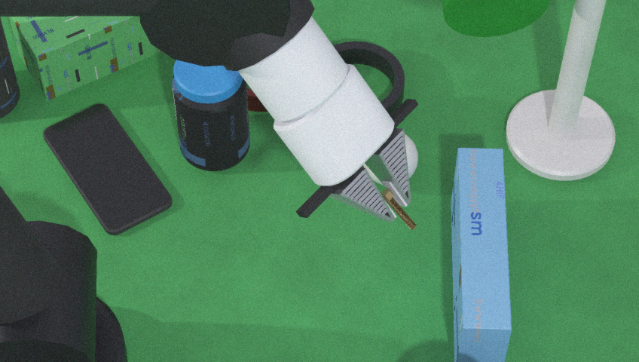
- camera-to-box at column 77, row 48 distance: 1.43m
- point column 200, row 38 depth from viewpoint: 1.02m
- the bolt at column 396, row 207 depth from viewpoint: 1.12m
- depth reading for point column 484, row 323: 1.22m
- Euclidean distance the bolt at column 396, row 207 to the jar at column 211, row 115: 0.28m
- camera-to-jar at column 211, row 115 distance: 1.34m
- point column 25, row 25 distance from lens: 1.43m
